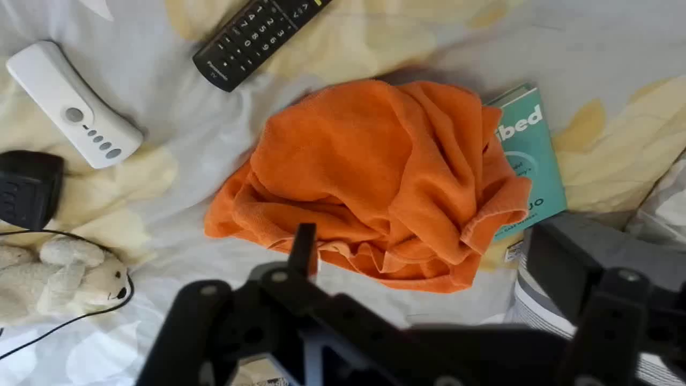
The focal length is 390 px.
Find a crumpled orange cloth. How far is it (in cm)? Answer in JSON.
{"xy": [354, 149], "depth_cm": 42.2}
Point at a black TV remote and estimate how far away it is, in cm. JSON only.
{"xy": [257, 43], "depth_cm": 39.4}
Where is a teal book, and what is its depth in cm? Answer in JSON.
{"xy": [528, 156], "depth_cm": 54.1}
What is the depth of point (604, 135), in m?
0.562
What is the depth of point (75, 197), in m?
0.480
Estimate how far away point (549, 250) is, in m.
0.143
